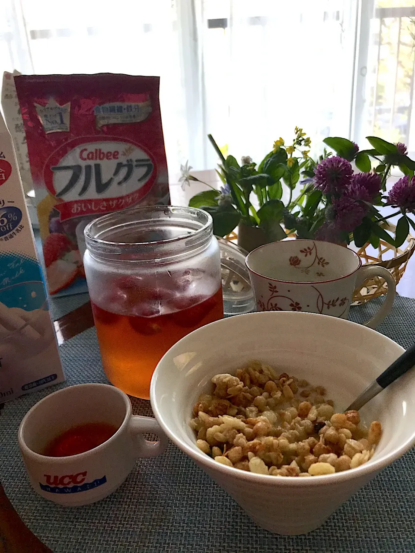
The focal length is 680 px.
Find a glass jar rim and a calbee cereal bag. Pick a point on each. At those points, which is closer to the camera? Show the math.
Glass jar rim: pixel (148, 247), depth ≈ 52.8 cm
Calbee cereal bag: pixel (89, 158), depth ≈ 69.0 cm
Compare the depths: 52.8 < 69.0
Closer: glass jar rim
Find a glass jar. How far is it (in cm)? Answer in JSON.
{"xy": [150, 287], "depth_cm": 55.3}
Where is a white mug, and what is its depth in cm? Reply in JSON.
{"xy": [312, 278], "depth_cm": 62.9}
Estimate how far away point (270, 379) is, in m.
0.502
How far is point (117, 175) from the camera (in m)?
0.702
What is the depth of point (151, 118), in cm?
69.4
